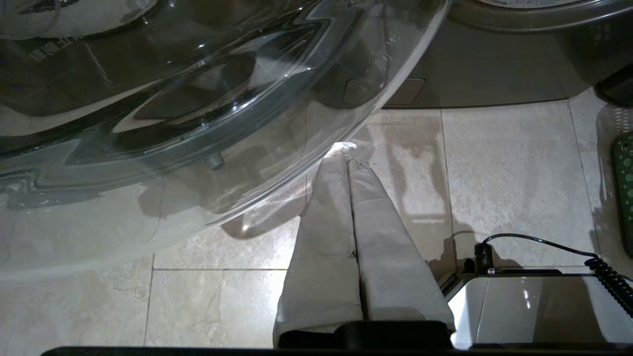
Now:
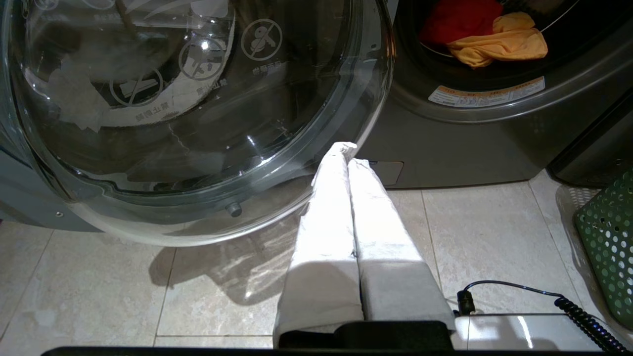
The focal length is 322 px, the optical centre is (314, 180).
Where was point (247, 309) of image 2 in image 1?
[245, 243]
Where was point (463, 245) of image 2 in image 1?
[481, 176]
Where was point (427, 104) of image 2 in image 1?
[470, 4]
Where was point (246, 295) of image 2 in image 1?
[243, 229]
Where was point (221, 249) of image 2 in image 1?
[213, 179]
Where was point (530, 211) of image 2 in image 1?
[563, 136]
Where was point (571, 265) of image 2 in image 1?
[597, 199]
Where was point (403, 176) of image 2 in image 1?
[422, 95]
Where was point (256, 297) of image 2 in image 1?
[254, 230]
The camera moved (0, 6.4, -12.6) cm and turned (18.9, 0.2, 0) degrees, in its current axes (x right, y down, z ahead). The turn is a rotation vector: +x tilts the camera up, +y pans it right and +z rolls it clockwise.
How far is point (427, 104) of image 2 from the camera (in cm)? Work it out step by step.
In image 1: (470, 4)
Lens distortion: small
With the camera's turn undone = (470, 4) rotated by (-18.9, -0.2, 0) degrees = (452, 125)
Parallax in x = 452 − 427 = 25 px
Pixels from centre = 452 − 314 = 138 px
Depth = (focal length × move right − pixels from centre × move ahead) / parallax = (322 × 0 − 138 × (-12.6)) / 25 = (0 − (-1738.8)) / 25 = 1738.8 / 25 = 69.6 cm
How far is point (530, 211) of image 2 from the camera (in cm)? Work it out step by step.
In image 1: (563, 136)
Lens distortion: too large to triangulate
Depth ≈ 93.2 cm
